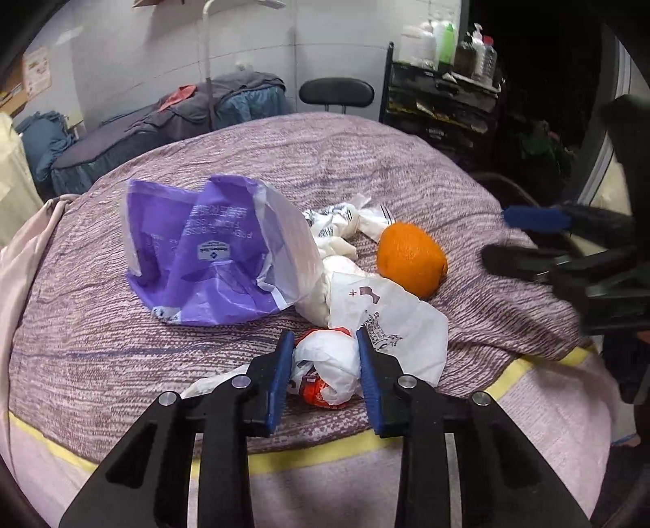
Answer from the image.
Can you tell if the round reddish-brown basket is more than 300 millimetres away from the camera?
I can't see the round reddish-brown basket here.
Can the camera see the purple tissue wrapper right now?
Yes
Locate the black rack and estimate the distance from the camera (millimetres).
(443, 106), 539 millimetres
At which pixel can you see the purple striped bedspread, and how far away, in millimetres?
(366, 163), 251 millimetres
